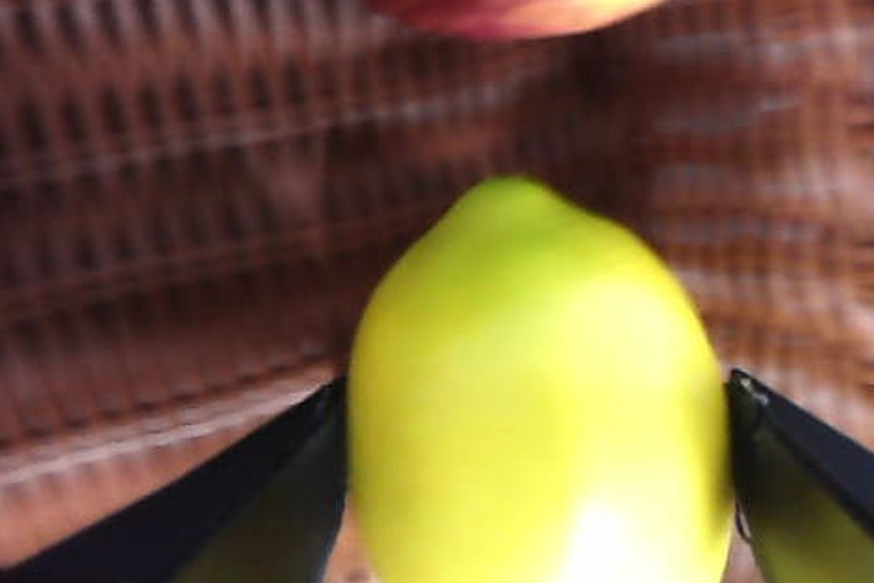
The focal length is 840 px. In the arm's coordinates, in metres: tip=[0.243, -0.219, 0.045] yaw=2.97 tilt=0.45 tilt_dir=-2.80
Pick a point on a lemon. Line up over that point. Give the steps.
Lemon: at (537, 435)
Going straight down, the gripper lands at: (540, 401)
Gap right in the picture: about -0.012 m
Gap up in the picture: about 0.007 m, after correcting for the viewing angle (in raw pixels, the point is below the landing spot)
Picture right, in the arm's axes = (cos(yaw), sin(yaw)) = (cos(2.97), sin(2.97)) = (-0.985, 0.171)
Picture up, in the arm's axes = (-sin(yaw), cos(yaw)) = (-0.171, -0.985)
Move = gap right * picture right + gap up * picture up = -0.012 * (-0.985, 0.171) + 0.007 * (-0.171, -0.985) = (0.011, -0.009) m
Goal = tip + move = (0.243, -0.219) + (0.011, -0.009) = (0.254, -0.228) m
Length of the move = sqrt(0.011^2 + (-0.009)^2) = 0.014 m
Lined up before the move (within 0.02 m)? 0.014 < 0.02, so yes
